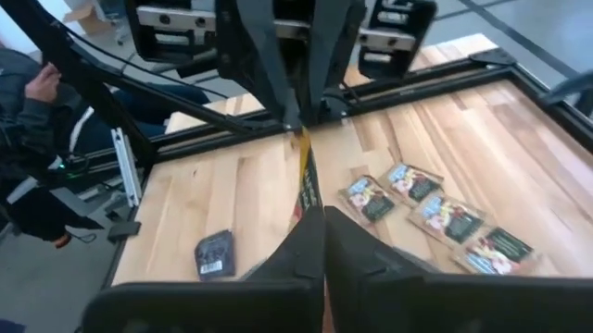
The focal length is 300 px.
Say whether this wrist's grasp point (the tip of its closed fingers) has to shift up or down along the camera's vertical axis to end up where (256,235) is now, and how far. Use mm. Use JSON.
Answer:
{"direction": "down", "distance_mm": 83}

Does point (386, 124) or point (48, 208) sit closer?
point (386, 124)

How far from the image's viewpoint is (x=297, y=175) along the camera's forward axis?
51.9 cm

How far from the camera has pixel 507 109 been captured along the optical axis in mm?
501

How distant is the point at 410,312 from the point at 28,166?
2.711 feet

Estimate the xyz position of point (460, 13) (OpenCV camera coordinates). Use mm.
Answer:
(1386, -1287, 2465)

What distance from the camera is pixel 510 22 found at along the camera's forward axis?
86.50 inches

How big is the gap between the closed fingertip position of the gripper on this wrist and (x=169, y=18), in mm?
149

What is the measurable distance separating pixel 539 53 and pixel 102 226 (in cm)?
272.7

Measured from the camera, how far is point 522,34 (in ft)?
6.746

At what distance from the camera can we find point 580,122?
43.4cm

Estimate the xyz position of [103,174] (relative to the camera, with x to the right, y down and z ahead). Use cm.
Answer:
(-41.6, 1.3, 65.1)

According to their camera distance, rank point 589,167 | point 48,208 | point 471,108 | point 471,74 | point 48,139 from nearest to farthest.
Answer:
point 589,167
point 471,108
point 471,74
point 48,139
point 48,208

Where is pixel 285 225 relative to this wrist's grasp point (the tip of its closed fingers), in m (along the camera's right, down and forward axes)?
(-0.023, 0.067, 0.346)

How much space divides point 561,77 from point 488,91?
1689 millimetres

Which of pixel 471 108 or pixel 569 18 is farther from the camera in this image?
pixel 569 18

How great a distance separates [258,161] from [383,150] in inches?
8.96

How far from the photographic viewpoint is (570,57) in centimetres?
178.1

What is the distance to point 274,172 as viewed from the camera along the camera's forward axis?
0.538 meters

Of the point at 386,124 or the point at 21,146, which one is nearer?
the point at 386,124

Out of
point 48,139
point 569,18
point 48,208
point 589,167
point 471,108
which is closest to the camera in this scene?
point 589,167

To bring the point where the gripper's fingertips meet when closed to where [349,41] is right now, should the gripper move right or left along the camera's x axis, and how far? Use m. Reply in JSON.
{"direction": "right", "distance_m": 0.023}

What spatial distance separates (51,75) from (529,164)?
147.6 centimetres

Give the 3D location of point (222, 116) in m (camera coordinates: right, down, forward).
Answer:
(-0.136, -0.101, 0.577)

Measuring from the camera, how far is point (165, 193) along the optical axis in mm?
573

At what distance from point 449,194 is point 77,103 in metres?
1.362

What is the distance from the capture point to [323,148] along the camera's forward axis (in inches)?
21.55
